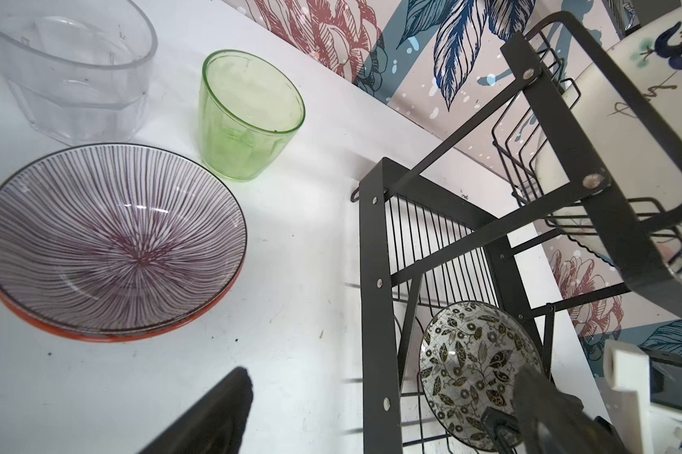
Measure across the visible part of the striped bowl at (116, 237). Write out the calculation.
True size ~ 11.3 cm
Edges: (120, 143), (120, 341)
Size in the image = 341 - 143 = 198 px
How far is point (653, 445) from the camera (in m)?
0.192
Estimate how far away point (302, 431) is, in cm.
22.7
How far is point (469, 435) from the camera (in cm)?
24.6
